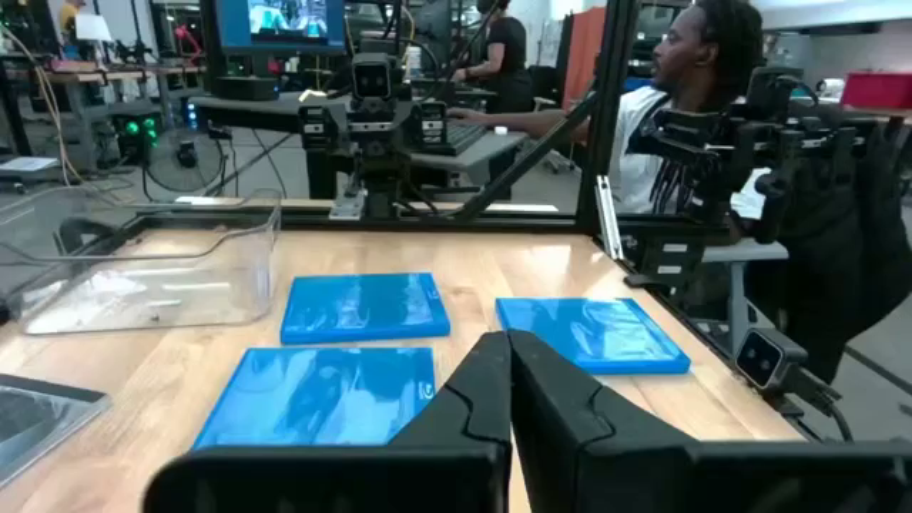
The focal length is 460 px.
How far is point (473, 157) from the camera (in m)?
1.076
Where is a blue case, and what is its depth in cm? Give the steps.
Position in the image: (356, 307)
Endpoints: (285, 311), (442, 304)
Size in pixels = sqrt((442 - 285)^2 + (311 - 304)^2) = 157 px
Physical size ≈ 17.0 cm
Distance from the camera = focal length * physical size / size in pixels = 460 * 17.0 / 157 = 49.8 cm
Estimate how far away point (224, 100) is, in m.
1.174
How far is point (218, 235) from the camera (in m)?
0.704
